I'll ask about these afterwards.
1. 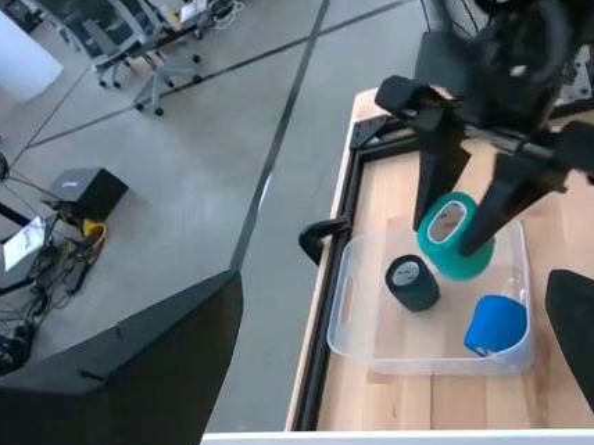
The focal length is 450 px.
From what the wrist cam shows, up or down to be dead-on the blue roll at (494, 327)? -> Down
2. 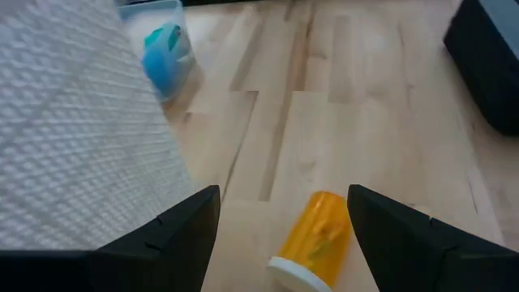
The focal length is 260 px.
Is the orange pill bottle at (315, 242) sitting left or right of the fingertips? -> Right
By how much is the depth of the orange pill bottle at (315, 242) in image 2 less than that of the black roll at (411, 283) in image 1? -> 303 mm
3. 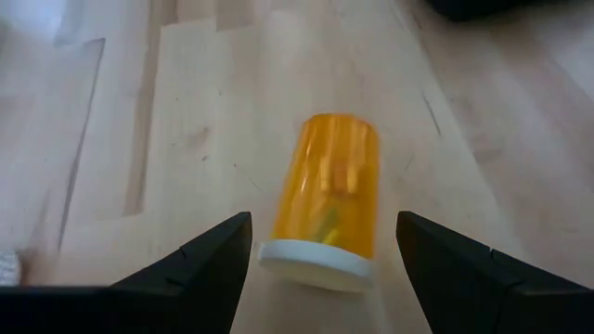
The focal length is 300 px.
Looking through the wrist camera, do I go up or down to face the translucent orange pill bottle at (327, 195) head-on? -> Up
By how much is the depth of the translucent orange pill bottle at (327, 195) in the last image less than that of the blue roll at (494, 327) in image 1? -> 310 mm
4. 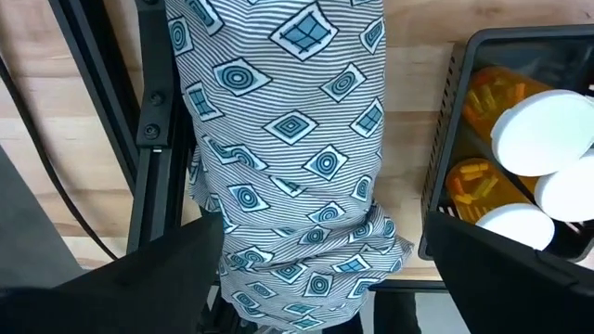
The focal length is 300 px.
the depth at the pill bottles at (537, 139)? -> 142 mm
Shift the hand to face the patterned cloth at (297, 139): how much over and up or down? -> 11 mm left, 23 mm up
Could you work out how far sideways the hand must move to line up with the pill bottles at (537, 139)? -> 103 mm right
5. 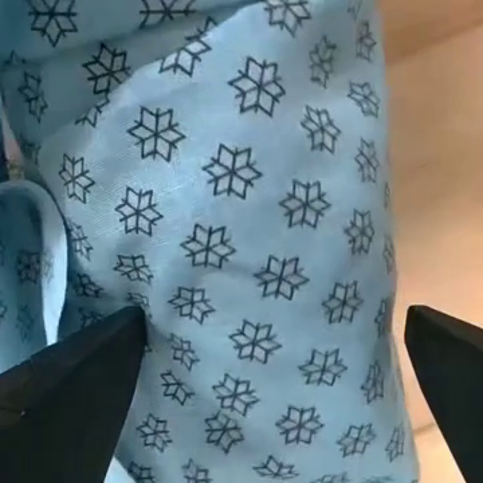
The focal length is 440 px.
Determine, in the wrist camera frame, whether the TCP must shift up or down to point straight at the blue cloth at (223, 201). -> Up
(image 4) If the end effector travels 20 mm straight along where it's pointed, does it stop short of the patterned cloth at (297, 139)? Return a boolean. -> True
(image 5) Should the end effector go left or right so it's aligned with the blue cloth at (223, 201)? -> Left
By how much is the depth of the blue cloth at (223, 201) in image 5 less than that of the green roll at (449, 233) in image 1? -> 213 mm
